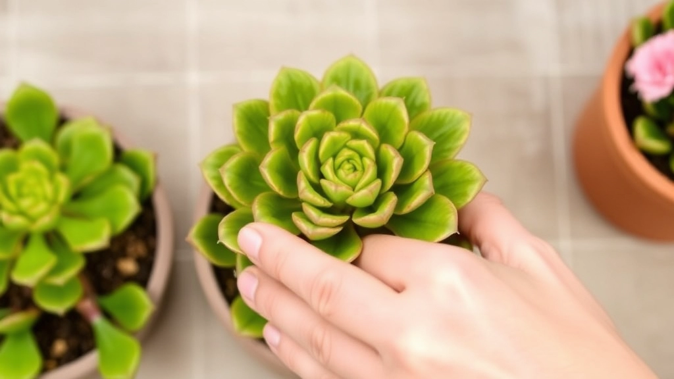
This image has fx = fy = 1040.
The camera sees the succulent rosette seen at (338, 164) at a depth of 46 centimetres.
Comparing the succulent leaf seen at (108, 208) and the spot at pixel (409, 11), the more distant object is the spot at pixel (409, 11).
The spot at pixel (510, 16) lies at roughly 74 centimetres from the camera.
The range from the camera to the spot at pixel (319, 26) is 72 centimetres.
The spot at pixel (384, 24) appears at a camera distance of 73 centimetres.
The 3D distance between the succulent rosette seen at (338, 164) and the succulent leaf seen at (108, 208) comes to 16 centimetres.
